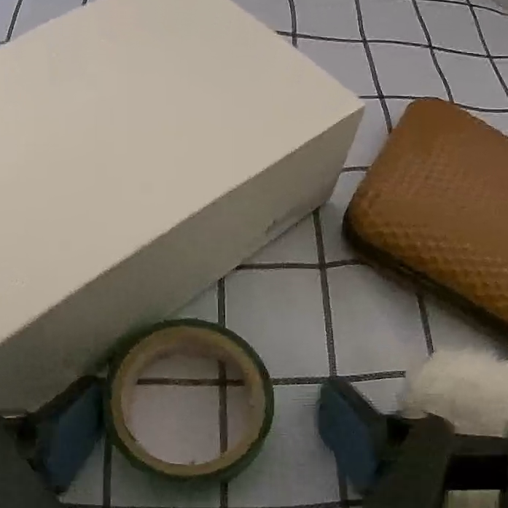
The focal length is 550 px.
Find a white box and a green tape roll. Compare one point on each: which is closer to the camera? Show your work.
White box: pixel (66, 188), depth ≈ 12.9 cm
Green tape roll: pixel (180, 337), depth ≈ 15.4 cm
Compare the depths: 12.9 < 15.4
Closer: white box
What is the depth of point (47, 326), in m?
0.119
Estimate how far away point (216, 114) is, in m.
0.142
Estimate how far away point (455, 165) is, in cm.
17.6
